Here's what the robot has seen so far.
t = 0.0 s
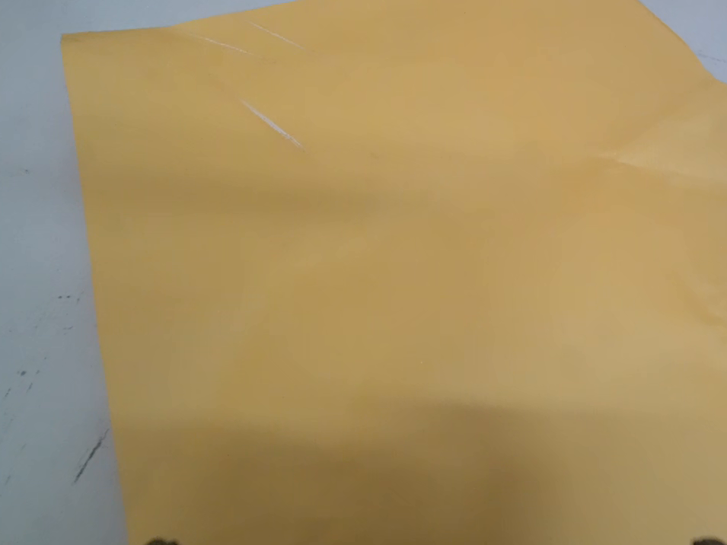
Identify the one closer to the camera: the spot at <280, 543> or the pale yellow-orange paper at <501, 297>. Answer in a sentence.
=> It looks like the spot at <280, 543> is nearer.
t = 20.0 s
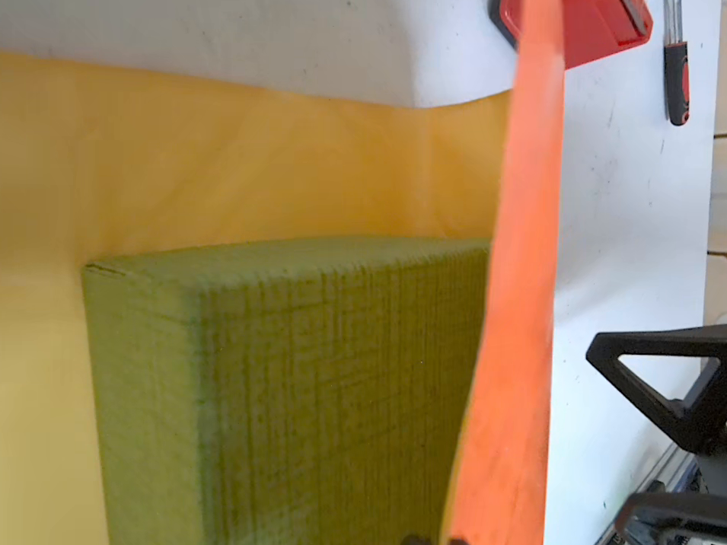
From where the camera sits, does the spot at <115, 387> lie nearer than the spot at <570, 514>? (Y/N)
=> Y
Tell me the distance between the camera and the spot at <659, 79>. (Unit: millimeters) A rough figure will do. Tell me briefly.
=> 423 millimeters or so.
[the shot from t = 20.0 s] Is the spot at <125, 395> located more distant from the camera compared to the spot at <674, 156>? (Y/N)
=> N
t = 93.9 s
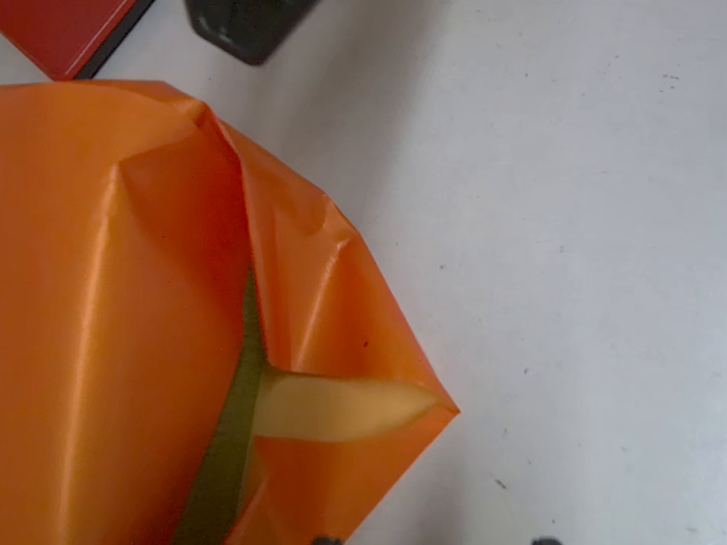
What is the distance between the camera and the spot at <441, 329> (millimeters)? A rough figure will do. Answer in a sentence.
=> That's 168 millimeters.
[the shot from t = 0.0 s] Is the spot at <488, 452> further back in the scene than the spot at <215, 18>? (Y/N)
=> N
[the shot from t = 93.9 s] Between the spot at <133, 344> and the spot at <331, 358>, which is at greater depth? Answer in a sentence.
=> The spot at <331, 358> is the farther one.
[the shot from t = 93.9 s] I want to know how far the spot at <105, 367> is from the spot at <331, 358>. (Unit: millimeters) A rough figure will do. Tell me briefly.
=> About 70 millimeters apart.
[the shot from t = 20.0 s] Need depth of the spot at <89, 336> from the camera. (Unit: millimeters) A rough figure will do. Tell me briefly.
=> About 158 millimeters from the camera.
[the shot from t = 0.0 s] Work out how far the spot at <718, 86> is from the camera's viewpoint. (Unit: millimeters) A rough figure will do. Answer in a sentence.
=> Its depth is about 221 millimeters.
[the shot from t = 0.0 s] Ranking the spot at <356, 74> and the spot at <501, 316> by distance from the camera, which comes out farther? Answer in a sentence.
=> The spot at <356, 74>, it's more distant.
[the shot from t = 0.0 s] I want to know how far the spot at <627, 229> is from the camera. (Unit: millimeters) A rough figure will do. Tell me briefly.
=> Somewhere near 184 millimeters.
